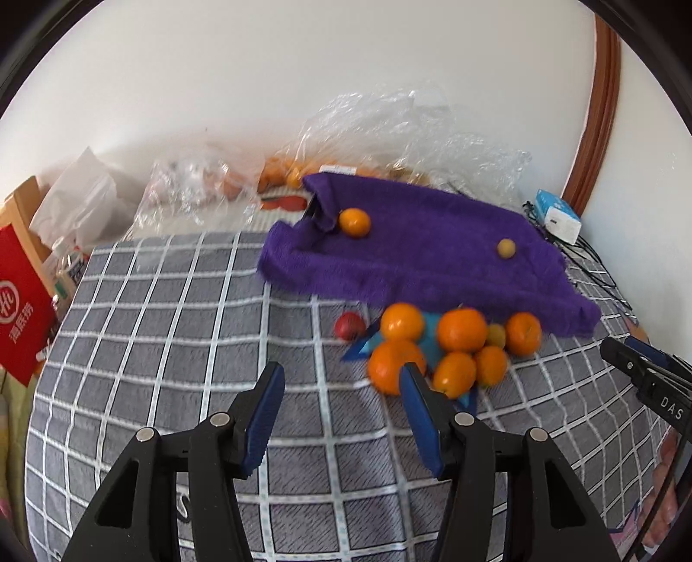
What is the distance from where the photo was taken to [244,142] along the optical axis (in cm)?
40.3

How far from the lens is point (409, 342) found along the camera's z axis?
18.2 centimetres

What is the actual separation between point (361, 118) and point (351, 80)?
3.41 inches

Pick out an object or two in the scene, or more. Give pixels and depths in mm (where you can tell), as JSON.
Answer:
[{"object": "red bag", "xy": [21, 311]}, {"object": "purple towel", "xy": [432, 255], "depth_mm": 288}, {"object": "small red fruit", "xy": [349, 325], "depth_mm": 196}]

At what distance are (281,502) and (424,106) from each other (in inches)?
22.14

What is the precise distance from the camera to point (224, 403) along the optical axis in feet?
0.521

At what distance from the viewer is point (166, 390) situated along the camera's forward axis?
0.157 meters

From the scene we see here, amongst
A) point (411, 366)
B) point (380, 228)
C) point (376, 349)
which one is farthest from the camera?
point (380, 228)

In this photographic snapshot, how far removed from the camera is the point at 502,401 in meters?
0.175

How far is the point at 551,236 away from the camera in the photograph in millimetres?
394

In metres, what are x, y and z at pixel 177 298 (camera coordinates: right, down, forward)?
(-0.155, -0.002, 0.217)

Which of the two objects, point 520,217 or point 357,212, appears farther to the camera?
point 520,217

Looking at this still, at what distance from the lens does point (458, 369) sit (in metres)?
0.168

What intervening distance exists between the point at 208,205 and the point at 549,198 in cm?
64.7

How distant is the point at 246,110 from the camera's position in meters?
0.362

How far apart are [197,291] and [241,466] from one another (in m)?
0.205

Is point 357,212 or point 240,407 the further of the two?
point 357,212

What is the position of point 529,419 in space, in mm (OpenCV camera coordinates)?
(153, 97, 162)
